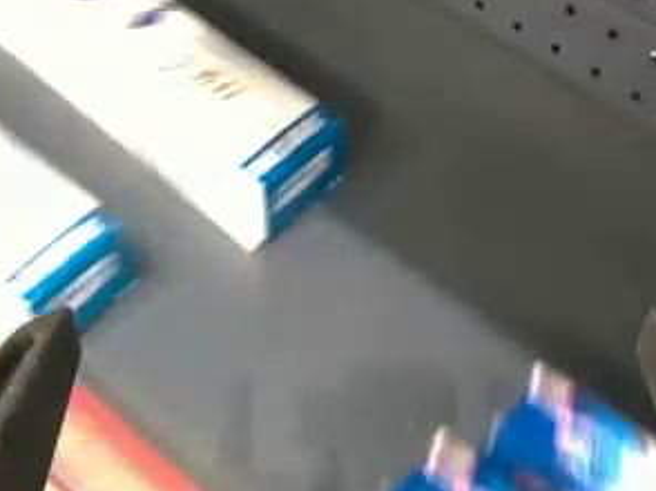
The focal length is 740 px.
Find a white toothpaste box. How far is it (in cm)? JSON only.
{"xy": [215, 121], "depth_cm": 32.4}
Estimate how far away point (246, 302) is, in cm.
33.3
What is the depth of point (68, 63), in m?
0.37
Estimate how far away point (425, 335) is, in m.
0.33
